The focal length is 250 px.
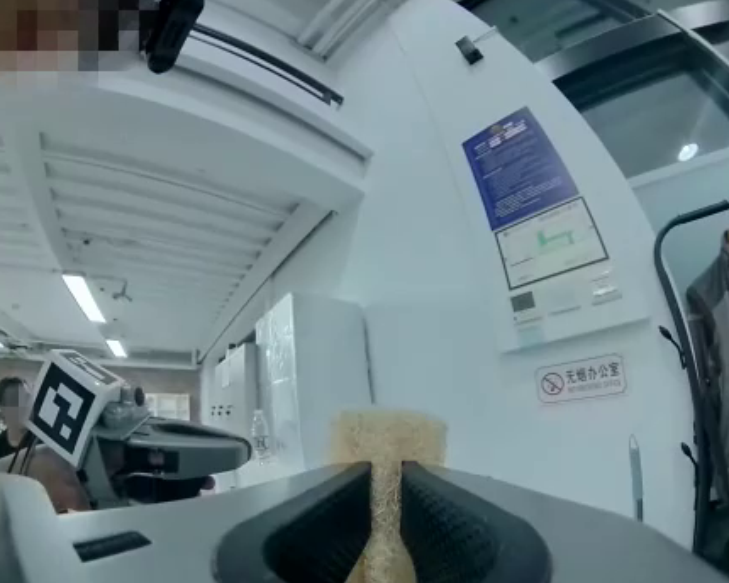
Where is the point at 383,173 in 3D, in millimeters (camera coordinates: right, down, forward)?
(101, -664, 1413)

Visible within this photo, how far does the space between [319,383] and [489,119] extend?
1265 mm

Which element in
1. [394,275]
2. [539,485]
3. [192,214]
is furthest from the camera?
[192,214]

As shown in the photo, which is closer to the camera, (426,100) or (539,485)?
(539,485)

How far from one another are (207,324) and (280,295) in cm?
251.3

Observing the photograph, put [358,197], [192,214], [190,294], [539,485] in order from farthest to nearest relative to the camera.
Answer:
1. [190,294]
2. [192,214]
3. [358,197]
4. [539,485]

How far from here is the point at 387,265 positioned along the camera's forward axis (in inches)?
48.14

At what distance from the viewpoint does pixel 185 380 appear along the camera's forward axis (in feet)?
16.498

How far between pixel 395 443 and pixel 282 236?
7.269ft

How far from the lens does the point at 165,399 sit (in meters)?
4.587

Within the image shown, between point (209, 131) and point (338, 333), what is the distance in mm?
1094

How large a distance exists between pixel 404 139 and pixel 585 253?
1.126 metres

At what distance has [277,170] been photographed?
1.289m

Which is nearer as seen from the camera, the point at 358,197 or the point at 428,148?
the point at 428,148

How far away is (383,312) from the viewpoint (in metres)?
1.166

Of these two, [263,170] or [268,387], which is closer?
[268,387]

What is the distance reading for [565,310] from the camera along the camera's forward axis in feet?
1.896

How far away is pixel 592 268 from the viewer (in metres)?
0.546

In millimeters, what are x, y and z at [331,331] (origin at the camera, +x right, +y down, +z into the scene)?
(-141, 166, 1073)

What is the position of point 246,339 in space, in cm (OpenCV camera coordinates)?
(-171.7, 65.7, 353.0)

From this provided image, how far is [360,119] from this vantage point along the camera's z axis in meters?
1.809

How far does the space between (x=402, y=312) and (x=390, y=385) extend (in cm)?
31.9

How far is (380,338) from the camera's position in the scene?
114.5cm
